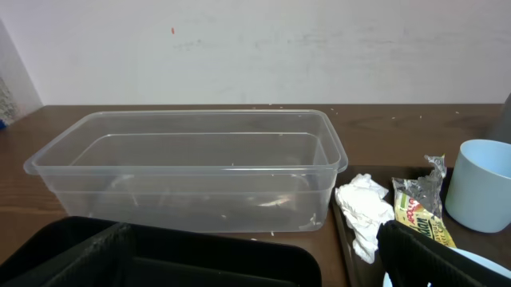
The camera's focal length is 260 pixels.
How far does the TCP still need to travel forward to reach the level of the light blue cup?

Approximately 143 mm.

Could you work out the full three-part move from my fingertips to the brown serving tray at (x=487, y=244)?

246 mm to the right, 145 mm down and 129 mm forward, relative to the hand.

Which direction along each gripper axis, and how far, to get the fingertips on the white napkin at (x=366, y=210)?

The hand-frame displacement from the fingertips to the white napkin at (x=366, y=210) is 122 mm to the right, 122 mm down and 157 mm forward.

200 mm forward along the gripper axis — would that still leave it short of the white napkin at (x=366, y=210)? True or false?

False

